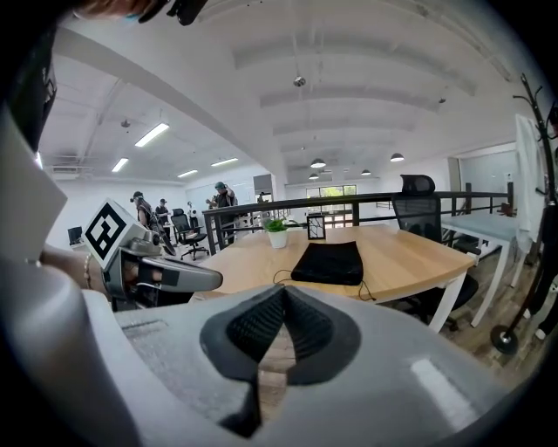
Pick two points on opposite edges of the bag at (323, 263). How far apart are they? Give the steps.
Real size ≈ 23.9 cm
Endpoints: (297, 263), (362, 263)
Size in the image = 362 - 297 = 65 px
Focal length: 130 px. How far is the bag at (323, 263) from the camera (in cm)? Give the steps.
Depth = focal length · real size / size in the image = 130 · 23.9 / 65 = 47.8 cm
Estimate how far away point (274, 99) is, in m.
2.625
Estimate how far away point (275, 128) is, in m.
3.897
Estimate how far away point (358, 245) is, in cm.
59.7
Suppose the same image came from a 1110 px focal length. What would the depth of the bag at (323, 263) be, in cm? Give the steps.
Depth = focal length · real size / size in the image = 1110 · 23.9 / 65 = 408.1 cm
